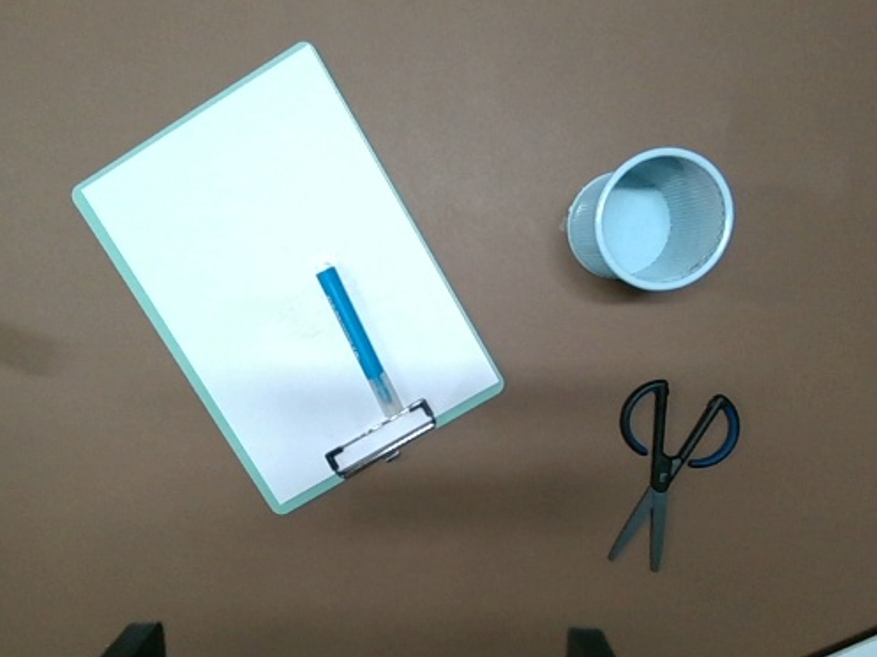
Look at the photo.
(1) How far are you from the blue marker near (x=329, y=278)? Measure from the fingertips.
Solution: 39.9 centimetres
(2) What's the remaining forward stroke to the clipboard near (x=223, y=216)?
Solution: 39.3 centimetres
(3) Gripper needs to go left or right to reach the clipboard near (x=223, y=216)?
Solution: Left
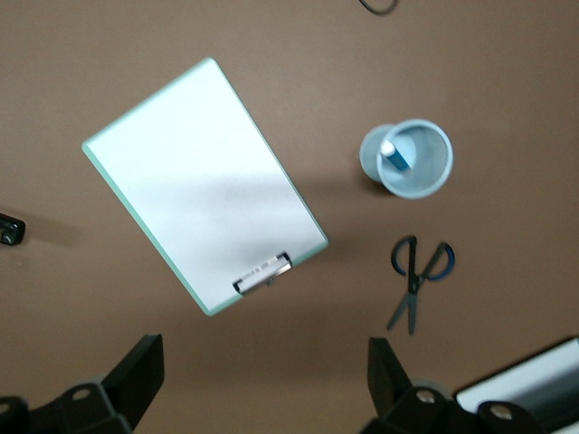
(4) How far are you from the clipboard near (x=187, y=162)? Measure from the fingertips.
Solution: 38.1 centimetres
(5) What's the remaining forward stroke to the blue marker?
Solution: 23.3 centimetres
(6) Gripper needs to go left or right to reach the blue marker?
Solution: Right
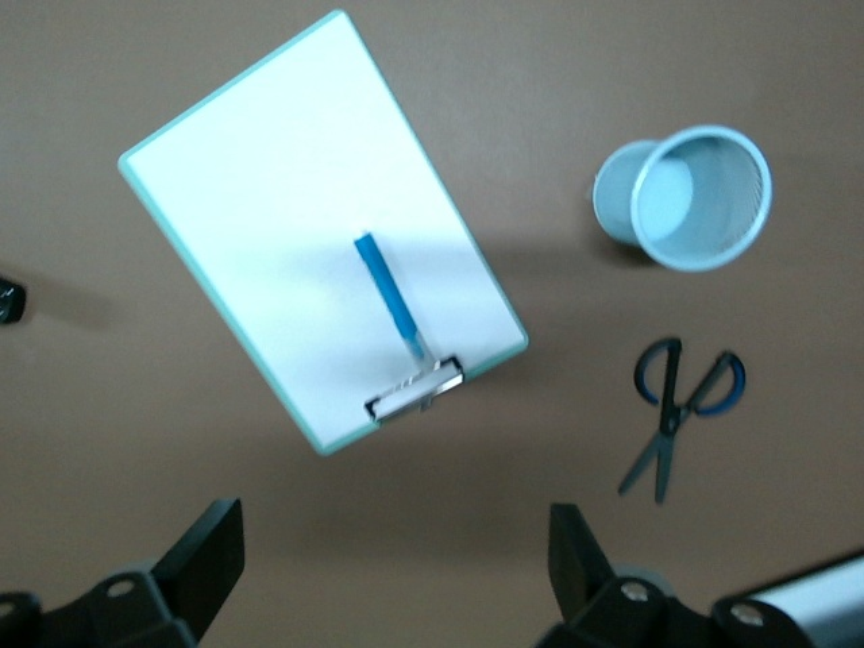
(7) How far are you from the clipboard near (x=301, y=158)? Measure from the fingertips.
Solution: 33.8 centimetres
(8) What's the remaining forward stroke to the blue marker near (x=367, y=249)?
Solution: 27.5 centimetres
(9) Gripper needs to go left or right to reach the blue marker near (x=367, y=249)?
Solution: Left
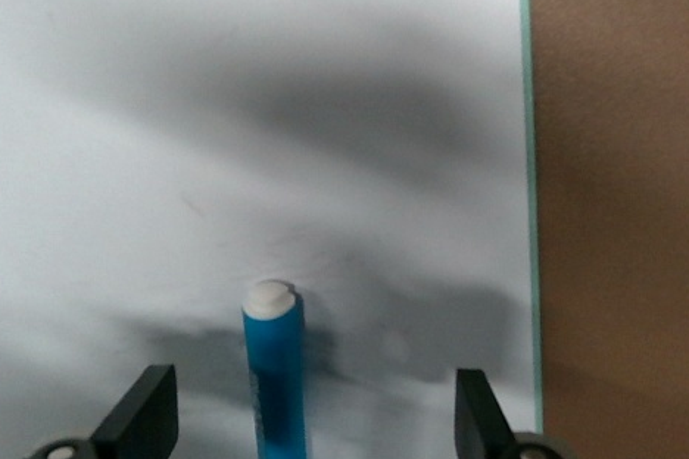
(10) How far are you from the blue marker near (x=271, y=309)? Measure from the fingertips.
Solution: 2.8 centimetres
